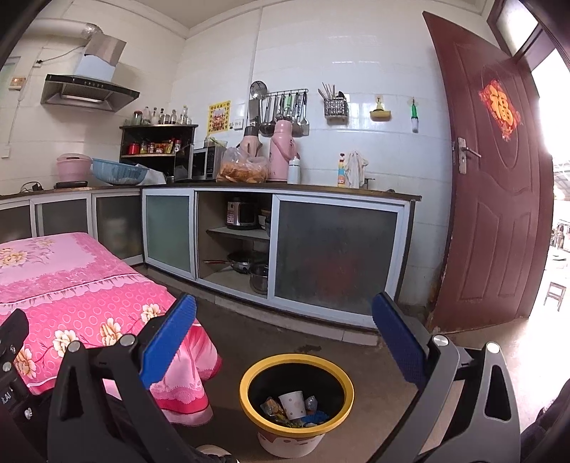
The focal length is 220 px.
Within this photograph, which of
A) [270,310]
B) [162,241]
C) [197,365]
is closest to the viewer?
[197,365]

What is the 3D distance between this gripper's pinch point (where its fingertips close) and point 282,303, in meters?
1.003

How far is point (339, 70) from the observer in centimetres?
129.0

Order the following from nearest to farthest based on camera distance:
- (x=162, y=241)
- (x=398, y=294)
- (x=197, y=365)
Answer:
(x=197, y=365) < (x=398, y=294) < (x=162, y=241)

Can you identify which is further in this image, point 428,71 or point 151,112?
point 151,112

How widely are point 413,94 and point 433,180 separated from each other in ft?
2.077

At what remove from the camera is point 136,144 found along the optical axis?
168.2 centimetres

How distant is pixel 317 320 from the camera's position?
1007mm

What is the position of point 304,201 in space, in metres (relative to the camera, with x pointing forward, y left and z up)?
(0.963, -0.088, 0.132)

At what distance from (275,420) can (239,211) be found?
1.186 m

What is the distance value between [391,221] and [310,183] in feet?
2.569

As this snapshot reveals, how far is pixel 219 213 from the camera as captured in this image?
1428mm

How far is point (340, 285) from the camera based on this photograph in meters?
0.969

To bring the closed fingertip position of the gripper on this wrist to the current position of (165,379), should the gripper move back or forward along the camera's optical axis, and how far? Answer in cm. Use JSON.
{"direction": "forward", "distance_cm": 18.4}

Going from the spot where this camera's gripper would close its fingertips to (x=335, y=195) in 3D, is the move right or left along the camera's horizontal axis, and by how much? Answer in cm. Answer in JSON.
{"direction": "right", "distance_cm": 21.0}

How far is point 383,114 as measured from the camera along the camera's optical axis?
1.213 meters

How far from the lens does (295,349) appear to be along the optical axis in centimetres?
93.4

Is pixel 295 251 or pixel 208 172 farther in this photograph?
pixel 208 172

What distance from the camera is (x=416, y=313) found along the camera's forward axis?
47.79 inches

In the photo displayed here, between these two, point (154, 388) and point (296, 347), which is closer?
point (154, 388)

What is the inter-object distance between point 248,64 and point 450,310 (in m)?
2.426

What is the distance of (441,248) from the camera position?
1.210m

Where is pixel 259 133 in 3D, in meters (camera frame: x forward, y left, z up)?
(1.552, 0.191, 0.751)

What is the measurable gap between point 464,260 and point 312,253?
829mm

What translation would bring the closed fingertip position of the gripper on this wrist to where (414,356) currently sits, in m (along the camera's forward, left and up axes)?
(-0.065, -0.049, -0.012)

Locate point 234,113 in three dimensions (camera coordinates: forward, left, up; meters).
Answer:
(1.668, 0.439, 1.028)

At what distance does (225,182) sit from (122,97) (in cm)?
133.8
